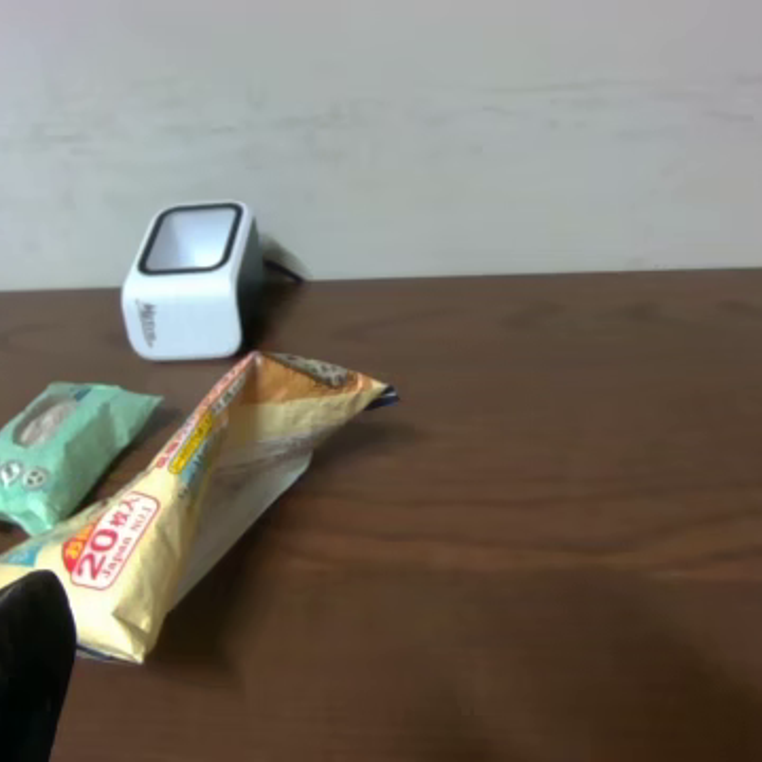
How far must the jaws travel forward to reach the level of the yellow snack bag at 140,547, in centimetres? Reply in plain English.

Along where the gripper points, the separation between its tips and the yellow snack bag is 12.8 cm.

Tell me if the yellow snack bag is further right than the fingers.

nope

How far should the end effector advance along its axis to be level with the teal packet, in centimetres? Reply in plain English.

Ignoring sideways offset, the teal packet is ahead of the fingertips along the tool axis by 22.9 cm.

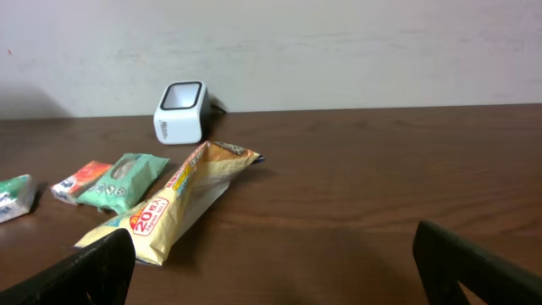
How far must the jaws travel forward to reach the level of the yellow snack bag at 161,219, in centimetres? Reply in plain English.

Along where the gripper points, the separation between its tips and the yellow snack bag is 12.8 cm.

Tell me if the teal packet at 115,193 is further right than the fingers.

nope

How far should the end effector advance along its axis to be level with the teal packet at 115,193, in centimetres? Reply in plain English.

Ignoring sideways offset, the teal packet at 115,193 is ahead of the fingertips along the tool axis by 22.8 cm.

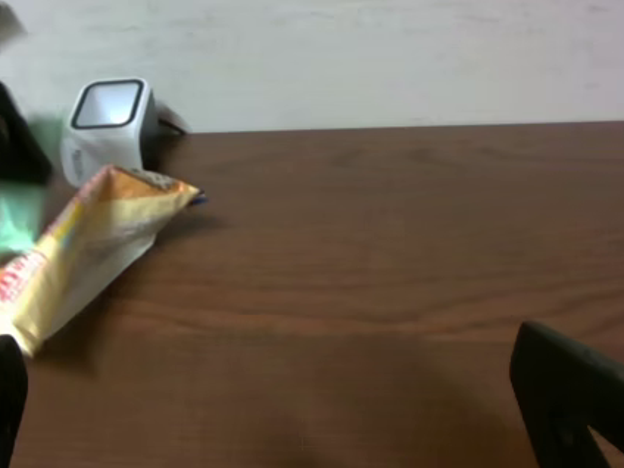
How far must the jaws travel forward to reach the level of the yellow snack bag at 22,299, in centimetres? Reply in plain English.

Along where the gripper points, the separation between its tips and the yellow snack bag is 15.0 cm.

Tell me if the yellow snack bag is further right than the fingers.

nope

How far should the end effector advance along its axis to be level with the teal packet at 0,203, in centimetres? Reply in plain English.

Ignoring sideways offset, the teal packet at 0,203 is ahead of the fingertips along the tool axis by 22.2 cm.

